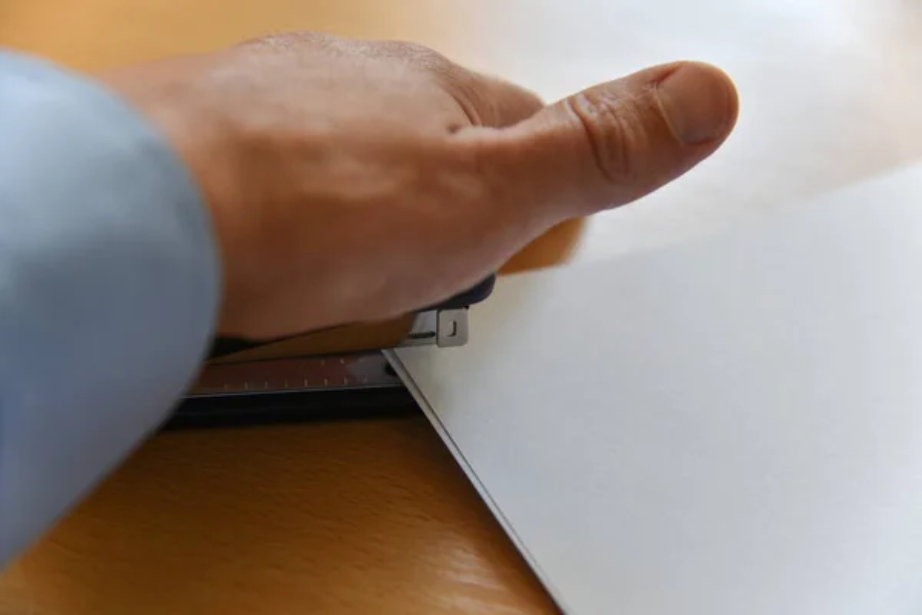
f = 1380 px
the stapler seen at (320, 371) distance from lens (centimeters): 33.5
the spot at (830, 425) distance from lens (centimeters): 33.5
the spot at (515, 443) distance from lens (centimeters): 33.0
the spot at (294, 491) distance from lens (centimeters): 32.5
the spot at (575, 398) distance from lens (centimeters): 33.7
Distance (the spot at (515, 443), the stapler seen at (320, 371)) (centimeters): 5.0
